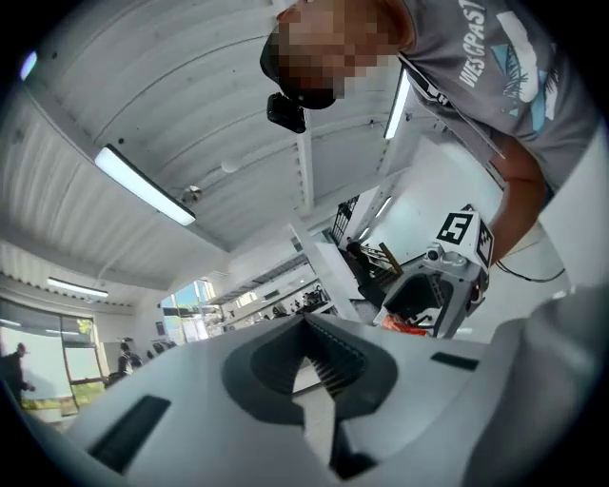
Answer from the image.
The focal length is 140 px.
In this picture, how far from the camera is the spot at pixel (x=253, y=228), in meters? 3.02
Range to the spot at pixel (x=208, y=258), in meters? 2.98
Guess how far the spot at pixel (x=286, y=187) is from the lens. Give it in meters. 2.47
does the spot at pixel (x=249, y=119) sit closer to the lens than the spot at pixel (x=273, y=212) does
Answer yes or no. yes
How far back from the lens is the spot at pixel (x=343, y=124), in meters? 1.77
